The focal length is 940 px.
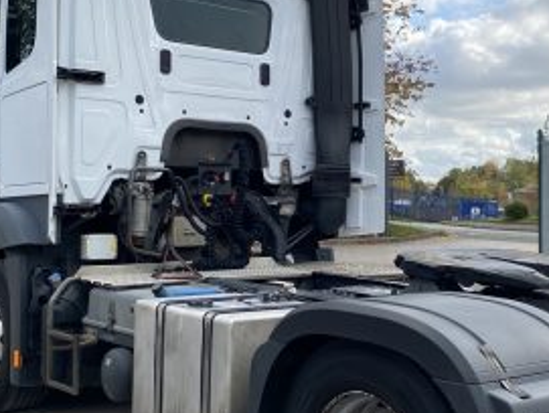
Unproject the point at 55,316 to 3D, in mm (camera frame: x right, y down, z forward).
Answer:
(-1251, 634, 5479)

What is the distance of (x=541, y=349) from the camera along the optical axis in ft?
9.57

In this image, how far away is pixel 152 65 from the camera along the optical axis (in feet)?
18.9

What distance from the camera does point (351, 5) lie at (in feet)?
21.5

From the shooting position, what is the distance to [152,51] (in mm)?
5755

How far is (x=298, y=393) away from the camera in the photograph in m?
3.46

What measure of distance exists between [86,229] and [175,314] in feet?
6.11

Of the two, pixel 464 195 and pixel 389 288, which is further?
pixel 464 195

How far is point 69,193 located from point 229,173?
109cm

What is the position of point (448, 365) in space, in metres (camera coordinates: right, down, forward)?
(0.52, 0.47, 2.76)

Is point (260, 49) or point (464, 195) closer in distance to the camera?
point (260, 49)

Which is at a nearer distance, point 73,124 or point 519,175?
point 73,124

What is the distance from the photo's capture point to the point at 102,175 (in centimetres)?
562

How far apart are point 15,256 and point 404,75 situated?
20.4m

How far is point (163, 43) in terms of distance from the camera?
19.0ft

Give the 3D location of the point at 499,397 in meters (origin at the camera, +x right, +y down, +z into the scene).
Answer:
(0.64, 0.55, 2.65)

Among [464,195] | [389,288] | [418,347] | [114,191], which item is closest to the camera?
[418,347]

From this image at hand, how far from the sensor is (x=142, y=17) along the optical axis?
18.7 feet

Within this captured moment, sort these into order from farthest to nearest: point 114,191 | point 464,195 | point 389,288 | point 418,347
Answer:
point 464,195 > point 114,191 > point 389,288 > point 418,347

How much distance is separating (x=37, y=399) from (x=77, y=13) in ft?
7.99

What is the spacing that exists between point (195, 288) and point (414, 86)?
21.0 metres

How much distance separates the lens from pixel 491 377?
2.71m

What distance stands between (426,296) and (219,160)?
3016 millimetres
